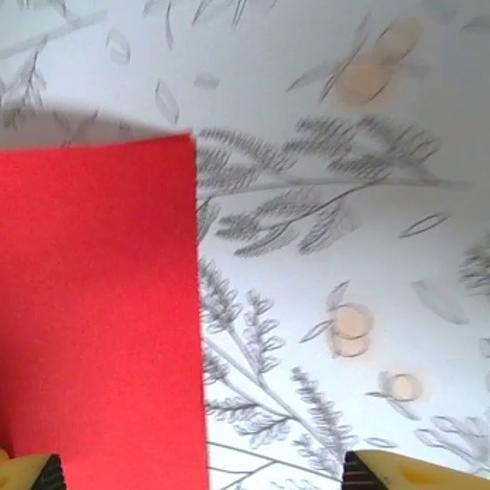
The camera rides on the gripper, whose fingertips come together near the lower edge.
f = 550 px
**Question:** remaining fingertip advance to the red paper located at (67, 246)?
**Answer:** Approximately 87 mm

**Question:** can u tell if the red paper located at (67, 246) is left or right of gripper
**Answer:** Left

